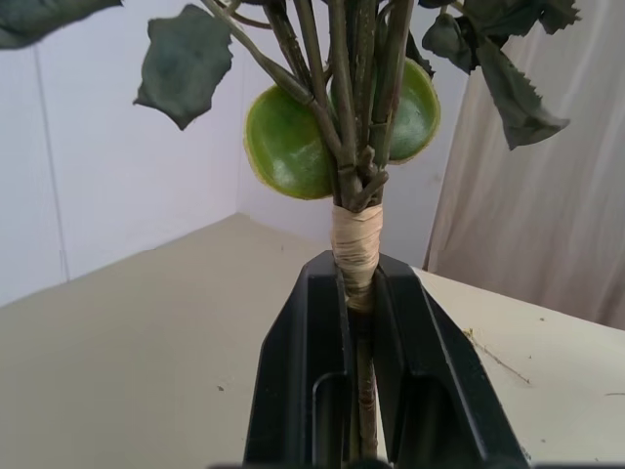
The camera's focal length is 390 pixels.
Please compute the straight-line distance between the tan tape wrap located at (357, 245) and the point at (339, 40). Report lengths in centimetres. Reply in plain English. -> Looks like 4.1 centimetres.
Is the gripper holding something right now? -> Yes, its black fingers are closed around a bundle of stems.
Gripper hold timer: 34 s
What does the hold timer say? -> 34 s
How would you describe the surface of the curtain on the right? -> Soft vertical folds
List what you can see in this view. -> A bunch of stems with dark green leaves and round green pieces, black gripper fingers, a pale tabletop, white panels and a light curtain.
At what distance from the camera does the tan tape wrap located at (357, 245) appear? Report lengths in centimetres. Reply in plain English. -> Looks like 8.3 centimetres.
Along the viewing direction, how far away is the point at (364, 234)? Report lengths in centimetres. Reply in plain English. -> Looks like 8.2 centimetres.
